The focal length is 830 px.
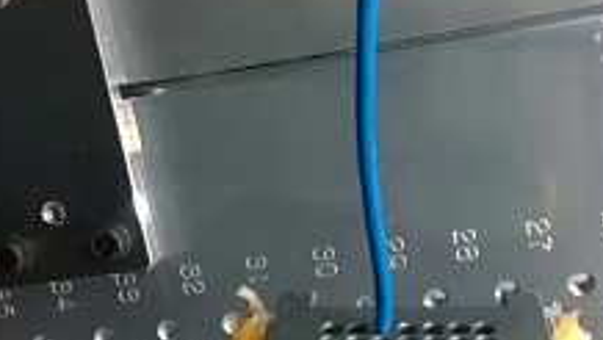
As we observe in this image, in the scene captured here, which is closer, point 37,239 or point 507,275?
point 507,275

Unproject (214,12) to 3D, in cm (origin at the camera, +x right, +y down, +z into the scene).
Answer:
(-2.3, -4.2, 22.9)

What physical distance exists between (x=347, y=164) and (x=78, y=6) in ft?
0.27

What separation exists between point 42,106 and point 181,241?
0.172 ft

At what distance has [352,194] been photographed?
0.748ft

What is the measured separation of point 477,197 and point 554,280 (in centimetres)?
3.1

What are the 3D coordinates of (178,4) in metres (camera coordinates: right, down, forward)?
(-0.032, -0.044, 0.231)

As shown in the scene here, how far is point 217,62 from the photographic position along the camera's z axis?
0.23 metres

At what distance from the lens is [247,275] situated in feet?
0.79

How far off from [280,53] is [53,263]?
3.53 inches

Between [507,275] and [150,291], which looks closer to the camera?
[507,275]

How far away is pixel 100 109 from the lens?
237 mm

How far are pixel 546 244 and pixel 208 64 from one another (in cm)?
10.3

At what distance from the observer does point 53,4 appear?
0.770 ft

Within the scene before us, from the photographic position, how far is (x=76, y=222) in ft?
0.80

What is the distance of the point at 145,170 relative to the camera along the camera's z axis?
24.2 cm

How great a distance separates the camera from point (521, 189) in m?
0.22

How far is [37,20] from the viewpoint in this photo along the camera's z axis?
0.24 metres

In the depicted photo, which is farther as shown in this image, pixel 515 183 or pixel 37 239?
pixel 37 239

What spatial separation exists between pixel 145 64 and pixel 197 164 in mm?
30

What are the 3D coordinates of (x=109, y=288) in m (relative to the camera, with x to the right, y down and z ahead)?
(-0.056, 0.035, 0.250)
